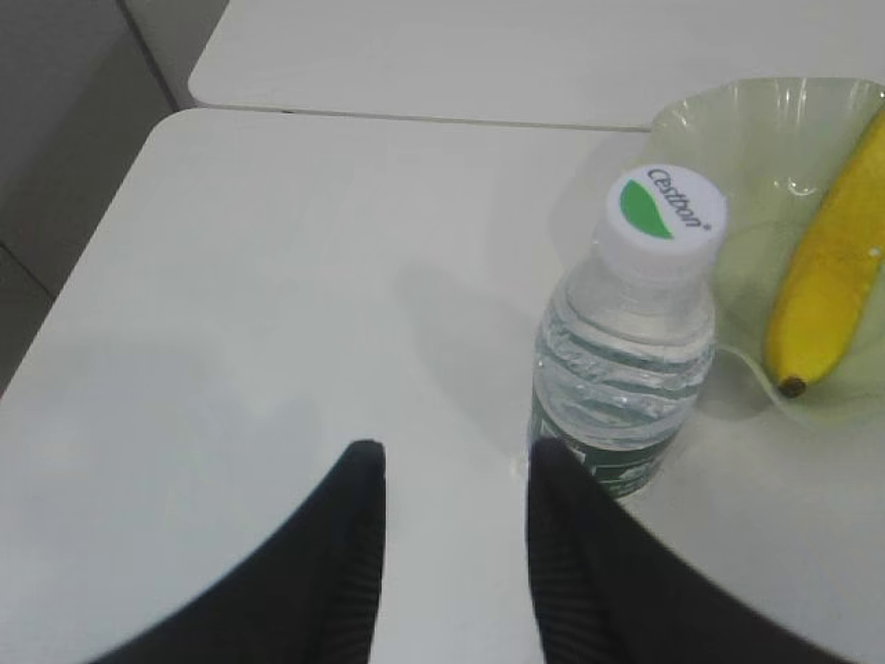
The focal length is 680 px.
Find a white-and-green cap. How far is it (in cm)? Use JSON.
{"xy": [665, 222], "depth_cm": 17.2}
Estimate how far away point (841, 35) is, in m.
0.50
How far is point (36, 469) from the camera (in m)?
0.34
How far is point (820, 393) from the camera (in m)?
0.33
